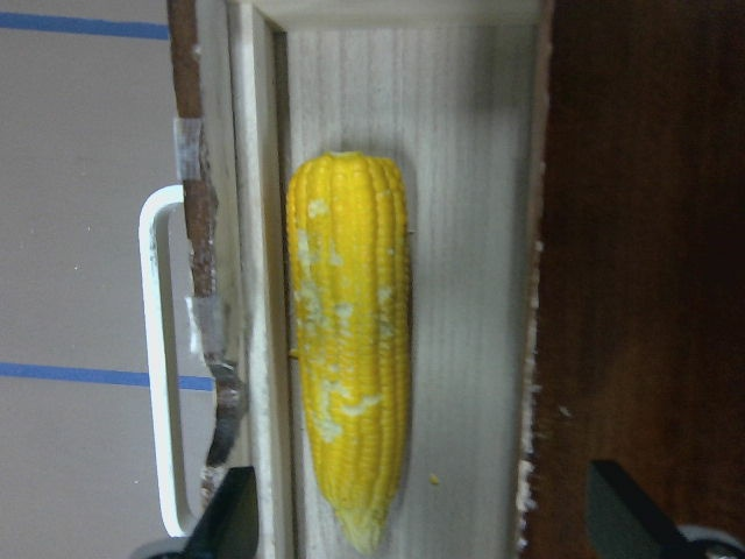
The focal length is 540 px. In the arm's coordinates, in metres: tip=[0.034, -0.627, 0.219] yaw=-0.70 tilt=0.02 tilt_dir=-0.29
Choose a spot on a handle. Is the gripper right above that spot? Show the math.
Handle: at (164, 200)
Where the gripper would land: (402, 393)
Gap right in the image ≈ -0.097 m
Gap up in the image ≈ 0.086 m
Image right, in the arm's axes = (cos(yaw), sin(yaw)) = (cos(-0.70), sin(-0.70)) = (0.765, -0.644)
Image up, in the arm's axes = (-sin(yaw), cos(yaw)) = (0.644, 0.765)
Move = gap right * image right + gap up * image up = -0.097 * (0.765, -0.644) + 0.086 * (0.644, 0.765) = (-0.019, 0.128) m
Target = tip + move = (0.034, -0.627) + (-0.019, 0.128) = (0.015, -0.499) m
Distance to move = sqrt((-0.019)^2 + 0.128^2) = 0.129 m
Lined up (within 0.02 m)? 0.129 >= 0.02, so no
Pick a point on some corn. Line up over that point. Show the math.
Corn: at (345, 197)
Where the gripper would land: (402, 393)
Gap right in the image ≈ -0.022 m
Gap up in the image ≈ 0.086 m
Image right, in the arm's axes = (cos(yaw), sin(yaw)) = (cos(-0.70), sin(-0.70)) = (0.765, -0.644)
Image up, in the arm's axes = (-sin(yaw), cos(yaw)) = (0.644, 0.765)
Move = gap right * image right + gap up * image up = -0.022 * (0.765, -0.644) + 0.086 * (0.644, 0.765) = (0.039, 0.080) m
Target = tip + move = (0.034, -0.627) + (0.039, 0.080) = (0.073, -0.547) m
Distance to move = sqrt(0.039^2 + 0.080^2) = 0.089 m
Lined up already (within 0.02 m)? 0.089 >= 0.02, so no
